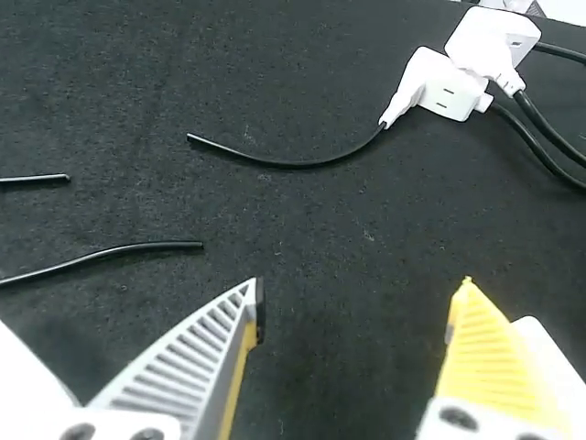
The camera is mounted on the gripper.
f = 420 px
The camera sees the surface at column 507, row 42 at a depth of 245 millimeters.
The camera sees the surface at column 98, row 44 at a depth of 249 millimeters.
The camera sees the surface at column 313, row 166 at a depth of 222 millimeters.
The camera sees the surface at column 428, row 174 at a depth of 232 millimeters.
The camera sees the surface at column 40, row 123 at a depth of 213 millimeters.
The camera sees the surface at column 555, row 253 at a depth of 215 millimeters.
